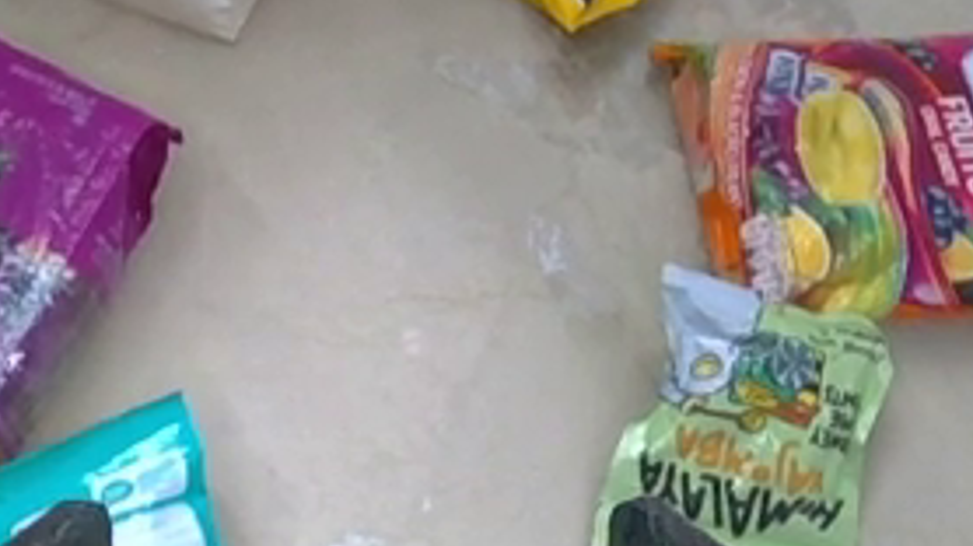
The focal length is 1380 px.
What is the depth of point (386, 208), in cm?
50.5
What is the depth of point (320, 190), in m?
0.506
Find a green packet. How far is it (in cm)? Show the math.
Position in the image: (754, 439)
Edges: (652, 414), (864, 463)
Span in pixels = sqrt((864 - 652)^2 + (463 - 414)^2) = 218 px
True span ≈ 7.4 cm
Depth = focal length * true span / span in pixels = 1380 * 7.4 / 218 = 46.8 cm
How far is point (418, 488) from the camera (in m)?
0.466
